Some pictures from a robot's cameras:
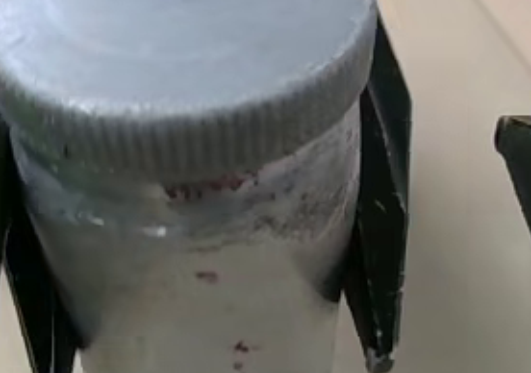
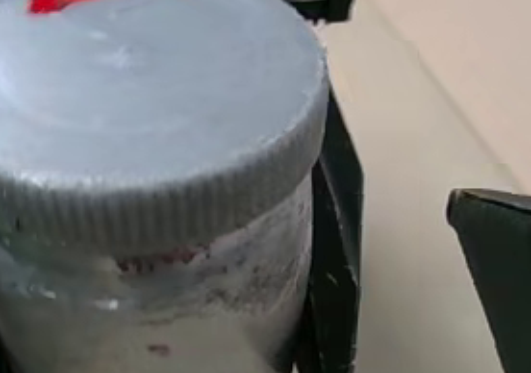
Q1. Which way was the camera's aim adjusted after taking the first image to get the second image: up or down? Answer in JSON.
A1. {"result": "up"}

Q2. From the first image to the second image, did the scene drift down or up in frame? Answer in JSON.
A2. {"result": "down"}

